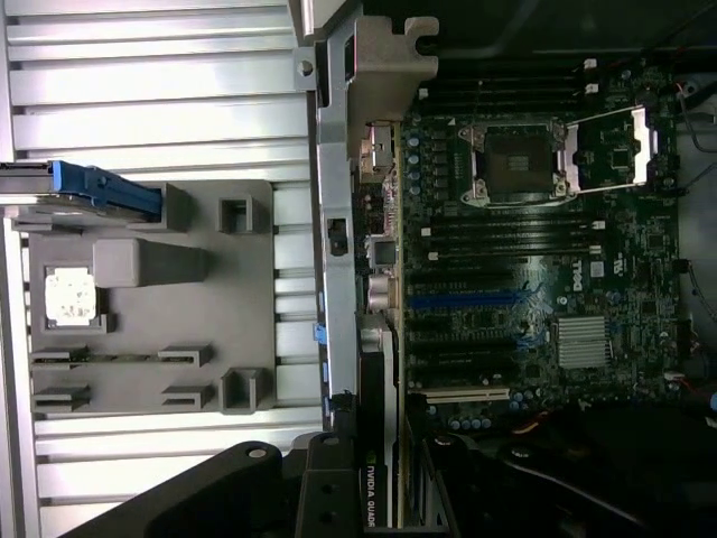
[request] Someone behind the camera has a finger on the gpu. Should I tell them to slide it right or left to reach the grey parts fixture?
1: right 2: left
[reply] 2
[request] If the picture were reflected across its vertical centre line, is the processor then to the left or right of the gpu?
1: right 2: left
[reply] 1
[request] Could the gripper sweep through the whole right half of the photo and hit the grey parts fixture?
1: yes 2: no
[reply] 2
[request] Rotating the picture 90 degrees counterclockwise, which would sit farther left, the processor or the gpu?
1: the gpu 2: the processor
[reply] 2
[request] If this scene were split into depth-ordered layers for compositing, would the layer for the gpu sit above the layer for the grey parts fixture?
1: no 2: yes
[reply] 2
[request] Would the right arm have the shorter reach to the processor, if arms stood at the photo's left and right edges?
1: no 2: yes
[reply] 1
